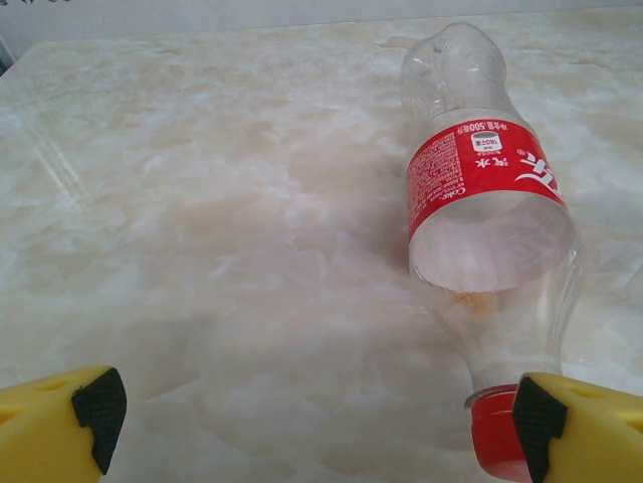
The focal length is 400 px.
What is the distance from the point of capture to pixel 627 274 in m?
0.18

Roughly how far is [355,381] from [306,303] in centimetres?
4.2

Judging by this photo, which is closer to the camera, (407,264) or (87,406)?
(87,406)

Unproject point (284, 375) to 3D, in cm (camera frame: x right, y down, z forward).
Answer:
(-1.2, 5.3, 16.0)

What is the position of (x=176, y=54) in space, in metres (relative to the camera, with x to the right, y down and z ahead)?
(-0.129, -0.177, 0.366)

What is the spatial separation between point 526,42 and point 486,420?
1.177 feet

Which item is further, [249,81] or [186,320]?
[249,81]

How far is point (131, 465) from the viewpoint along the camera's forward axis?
0.14m

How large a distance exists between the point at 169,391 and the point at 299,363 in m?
0.05

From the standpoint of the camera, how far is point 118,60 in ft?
1.19

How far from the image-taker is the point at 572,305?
17.5 cm

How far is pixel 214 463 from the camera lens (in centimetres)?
14.0

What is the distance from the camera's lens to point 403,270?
0.19 meters

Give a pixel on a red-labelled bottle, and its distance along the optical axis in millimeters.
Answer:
[482,192], 140 millimeters

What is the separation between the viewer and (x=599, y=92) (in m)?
0.29

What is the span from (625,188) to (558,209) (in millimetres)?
127

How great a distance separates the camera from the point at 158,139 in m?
0.28

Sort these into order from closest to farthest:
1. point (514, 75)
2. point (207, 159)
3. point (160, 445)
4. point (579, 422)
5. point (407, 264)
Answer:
1. point (579, 422)
2. point (160, 445)
3. point (407, 264)
4. point (207, 159)
5. point (514, 75)
